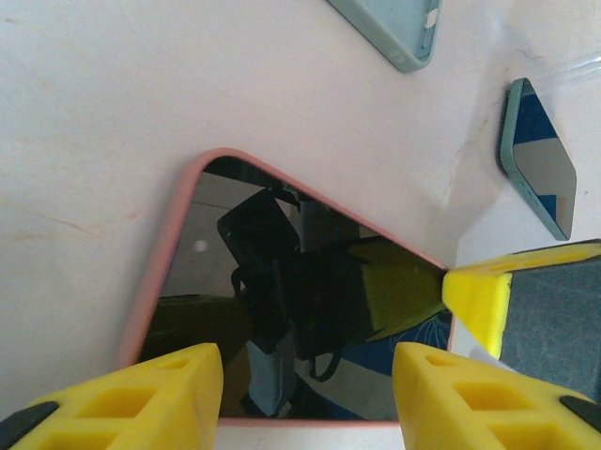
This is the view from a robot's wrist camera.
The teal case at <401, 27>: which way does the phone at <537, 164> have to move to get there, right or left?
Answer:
left
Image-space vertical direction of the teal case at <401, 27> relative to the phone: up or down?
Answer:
up
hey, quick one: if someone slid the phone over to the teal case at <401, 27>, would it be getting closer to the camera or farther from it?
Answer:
closer
